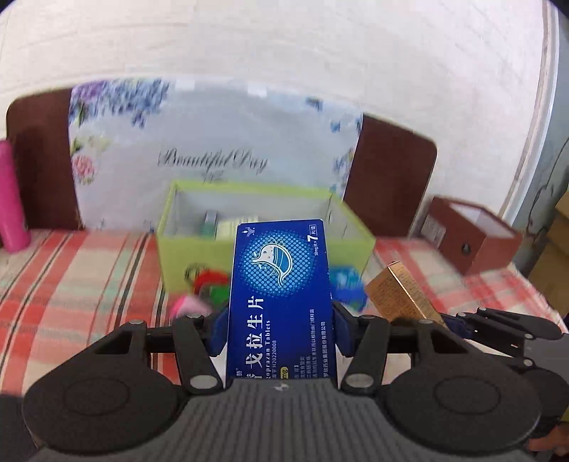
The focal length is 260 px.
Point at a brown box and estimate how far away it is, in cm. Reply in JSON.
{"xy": [467, 233], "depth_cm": 45.6}
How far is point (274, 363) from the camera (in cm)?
11.4
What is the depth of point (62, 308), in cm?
23.7
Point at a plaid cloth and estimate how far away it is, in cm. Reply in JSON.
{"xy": [498, 289], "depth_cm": 45.8}
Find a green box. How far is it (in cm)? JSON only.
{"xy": [350, 242], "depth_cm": 32.6}
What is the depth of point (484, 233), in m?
0.411
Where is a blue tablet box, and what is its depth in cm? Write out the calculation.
Position in the image: (281, 329)
Endpoints: (230, 298), (330, 300)
Apparent size = sqrt((330 - 230)^2 + (300 - 298)^2) = 100 px
True size: about 5.1 cm
Distance = focal length * true size / apparent size = 260 * 5.1 / 100 = 13.3 cm
